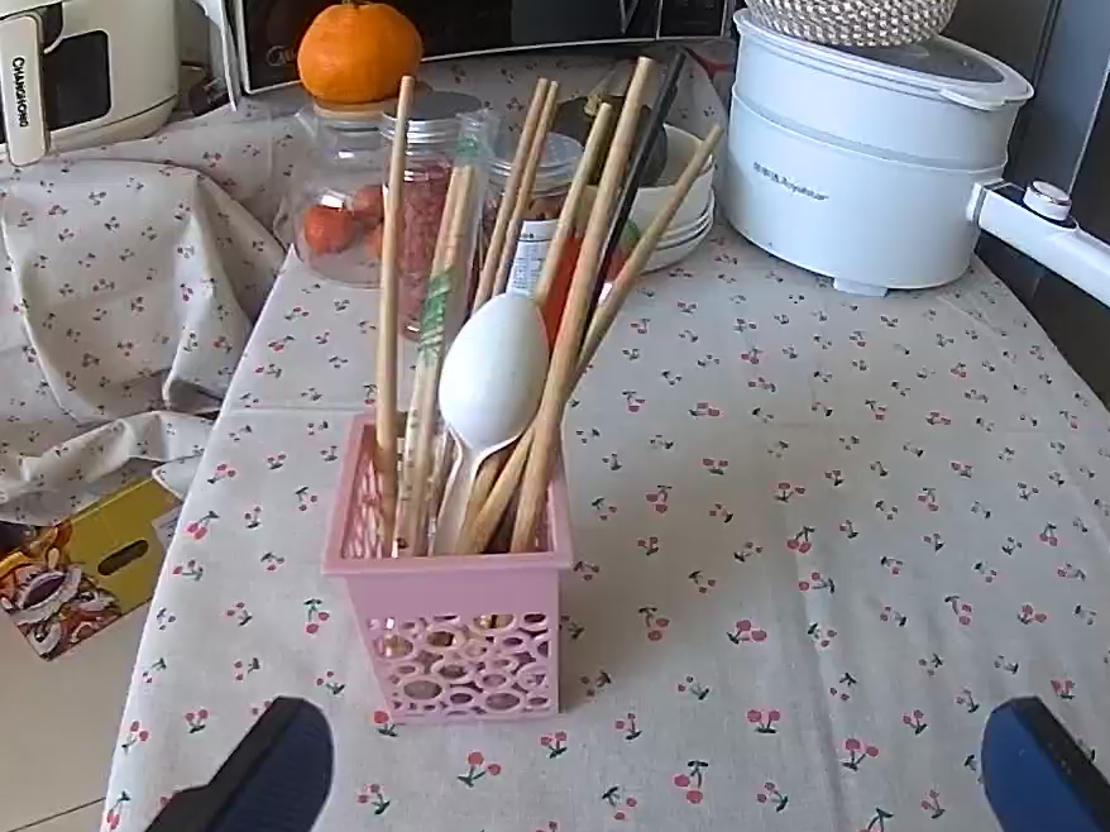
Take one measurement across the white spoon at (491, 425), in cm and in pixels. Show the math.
Actual size ≈ 2.8 cm
Edges: (440, 412), (521, 433)
Size in pixels = √((521 − 440)² + (433 − 412)²) = 84 px
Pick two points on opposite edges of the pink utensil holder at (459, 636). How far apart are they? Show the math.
Actual size ≈ 7.3 cm
Edges: (323, 561), (558, 584)
Size in pixels = √((558 − 323)² + (584 − 561)²) = 236 px
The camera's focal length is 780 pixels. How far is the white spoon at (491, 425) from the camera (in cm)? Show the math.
Depth = focal length × actual size / size in pixels = 780 × 2.8 / 84 = 26.0 cm
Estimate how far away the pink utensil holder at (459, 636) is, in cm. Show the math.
Depth = focal length × actual size / size in pixels = 780 × 7.3 / 236 = 24.1 cm
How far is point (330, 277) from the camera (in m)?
0.505
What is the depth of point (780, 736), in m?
0.301
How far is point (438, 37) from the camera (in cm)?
54.1
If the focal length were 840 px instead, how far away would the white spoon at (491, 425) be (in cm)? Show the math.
Depth = focal length × actual size / size in pixels = 840 × 2.8 / 84 = 28.0 cm
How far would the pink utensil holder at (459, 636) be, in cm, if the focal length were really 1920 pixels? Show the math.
Depth = focal length × actual size / size in pixels = 1920 × 7.3 / 236 = 59.4 cm
